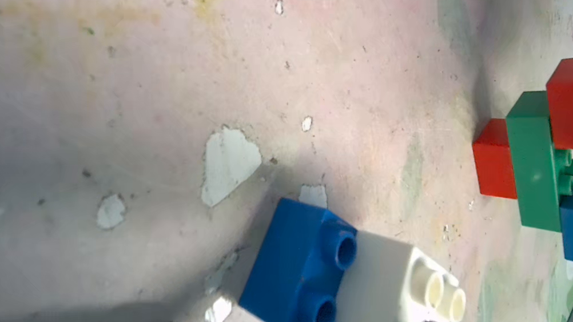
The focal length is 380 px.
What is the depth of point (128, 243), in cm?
8.5
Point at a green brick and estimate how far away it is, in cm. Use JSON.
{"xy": [546, 169], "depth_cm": 18.5}
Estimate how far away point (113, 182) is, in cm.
8.3
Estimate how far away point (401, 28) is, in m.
0.16
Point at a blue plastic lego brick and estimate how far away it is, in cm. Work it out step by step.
Pixel: (310, 245)
Edge pixels: (258, 253), (339, 285)
Apparent size = sqrt((339 - 258)^2 + (285 - 253)^2) = 87 px
Physical size ≈ 2.4 cm
Depth = focal length * physical size / apparent size = 380 * 2.4 / 87 = 10.5 cm
